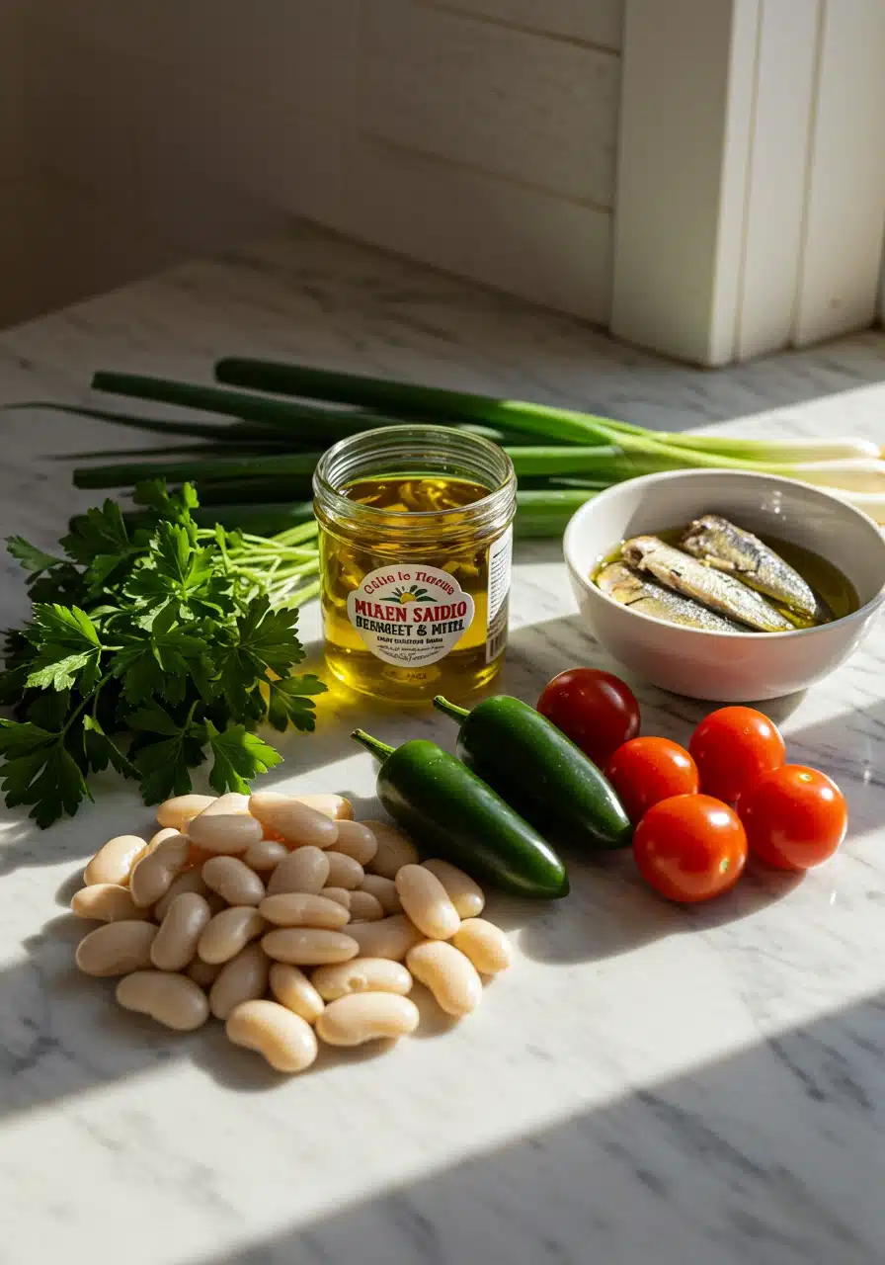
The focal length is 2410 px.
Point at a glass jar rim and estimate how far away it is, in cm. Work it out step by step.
Location: (430, 446)
Endpoints: (314, 470), (514, 470)
Apparent span = 514 - 314 = 200 px
Physical span ≈ 6.8 cm
Depth = focal length * physical span / apparent span = 2410 * 6.8 / 200 = 81.9 cm
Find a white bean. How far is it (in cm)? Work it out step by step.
Location: (366, 1019)
Endpoints: (316, 1025), (418, 1012)
Apparent span = sqrt((418 - 316)^2 + (1025 - 1012)^2) = 103 px
Physical span ≈ 2.9 cm
Depth = focal length * physical span / apparent span = 2410 * 2.9 / 103 = 67.9 cm
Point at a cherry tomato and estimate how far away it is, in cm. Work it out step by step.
Location: (690, 848)
Endpoints: (633, 845), (746, 850)
Apparent span = sqrt((746 - 633)^2 + (850 - 845)^2) = 113 px
Physical span ≈ 3.4 cm
Depth = focal length * physical span / apparent span = 2410 * 3.4 / 113 = 72.5 cm
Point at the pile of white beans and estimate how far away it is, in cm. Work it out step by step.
Location: (283, 924)
Endpoints: (75, 901), (507, 950)
Apparent span = sqrt((507 - 75)^2 + (950 - 901)^2) = 435 px
Physical span ≈ 12.7 cm
Depth = focal length * physical span / apparent span = 2410 * 12.7 / 435 = 70.4 cm
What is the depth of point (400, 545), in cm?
78.6
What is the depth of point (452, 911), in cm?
70.5
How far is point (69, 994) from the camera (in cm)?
69.8
